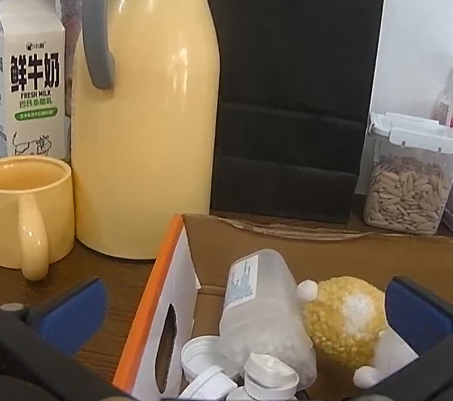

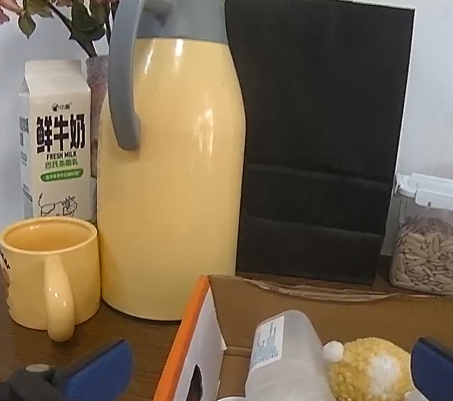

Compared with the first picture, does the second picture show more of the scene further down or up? up
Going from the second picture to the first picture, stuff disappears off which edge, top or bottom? top
